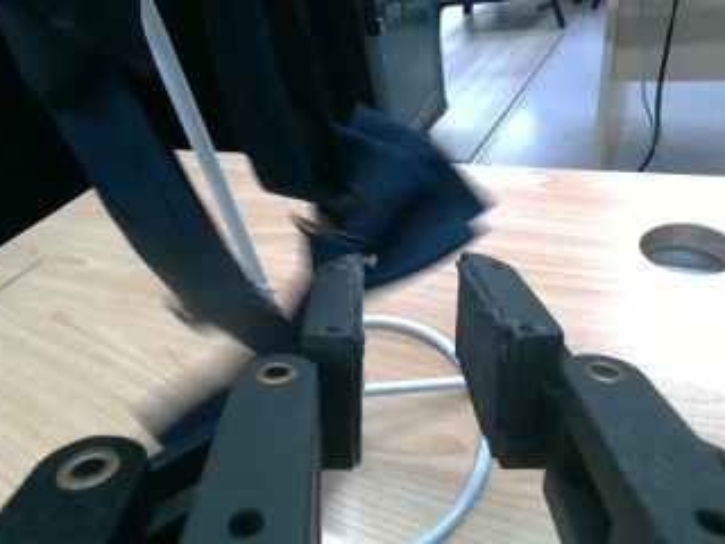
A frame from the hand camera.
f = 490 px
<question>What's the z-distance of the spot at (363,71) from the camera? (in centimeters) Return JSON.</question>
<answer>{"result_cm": 137.5}</answer>
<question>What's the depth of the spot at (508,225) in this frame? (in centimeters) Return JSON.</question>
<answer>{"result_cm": 32.7}</answer>
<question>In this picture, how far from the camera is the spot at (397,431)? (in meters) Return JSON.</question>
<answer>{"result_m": 0.223}</answer>
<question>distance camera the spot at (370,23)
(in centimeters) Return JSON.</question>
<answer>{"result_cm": 136.5}</answer>
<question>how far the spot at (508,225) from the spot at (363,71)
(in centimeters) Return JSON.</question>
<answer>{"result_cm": 117.8}</answer>
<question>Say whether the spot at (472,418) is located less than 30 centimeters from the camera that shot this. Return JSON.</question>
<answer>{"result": true}</answer>
